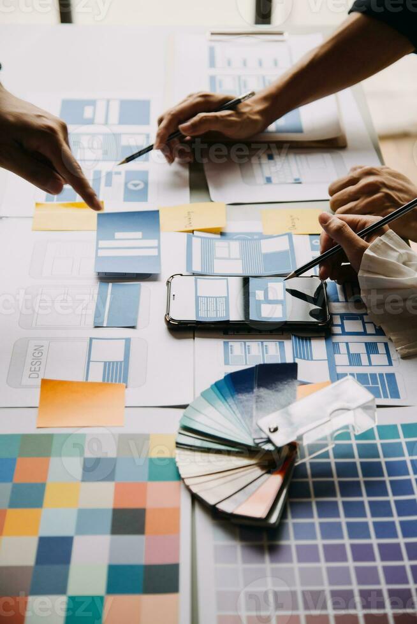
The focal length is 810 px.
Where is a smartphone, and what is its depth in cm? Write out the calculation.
Location: (247, 302)
Edge pixels: (168, 301), (327, 305)
Size in the image = √((327 - 168)² + (305 - 301)²) = 159 px
Actual size ≈ 15.5 cm
Depth = focal length · actual size / size in the image = 810 · 15.5 / 159 = 79.0 cm
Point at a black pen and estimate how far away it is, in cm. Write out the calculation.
Location: (180, 134)
Edge pixels: (117, 163), (254, 91)
Size in the image = √((254 - 117)² + (163 - 91)²) = 155 px
Actual size ≈ 17.6 cm
Depth = focal length · actual size / size in the image = 810 · 17.6 / 155 = 92.0 cm
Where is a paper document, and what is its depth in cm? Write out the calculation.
Location: (291, 167)
Edge pixels: (210, 192), (371, 141)
Size in the image = √((371 - 210)² + (192 - 141)²) = 169 px
Actual size ≈ 19.0 cm
Depth = focal length · actual size / size in the image = 810 · 19.0 / 169 = 91.1 cm
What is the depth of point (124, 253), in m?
0.825
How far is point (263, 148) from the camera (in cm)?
93.6
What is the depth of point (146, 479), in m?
0.692
